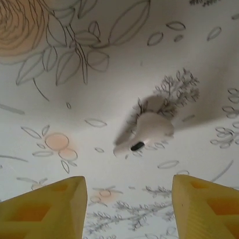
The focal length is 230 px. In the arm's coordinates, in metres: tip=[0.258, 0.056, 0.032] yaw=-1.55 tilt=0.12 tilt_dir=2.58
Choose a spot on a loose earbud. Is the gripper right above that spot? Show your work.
Loose earbud: pixel (151, 128)
Going straight down, the gripper lands at: (131, 149)
Gap right in the image ≈ 0.008 m
Gap up in the image ≈ 0.020 m
Image right, in the arm's axes = (cos(yaw), sin(yaw)) = (cos(-1.55), sin(-1.55)) = (0.021, -1.000)
Image up, in the arm's axes = (-sin(yaw), cos(yaw)) = (1.000, 0.021)
Move = gap right * image right + gap up * image up = 0.008 * (0.021, -1.000) + 0.020 * (1.000, 0.021) = (0.020, -0.008) m
Target = tip + move = (0.258, 0.056) + (0.020, -0.008) = (0.278, 0.048) m
Length of the move = sqrt(0.020^2 + (-0.008)^2) = 0.022 m
Lined up (within 0.02 m)? 0.022 >= 0.02, so no
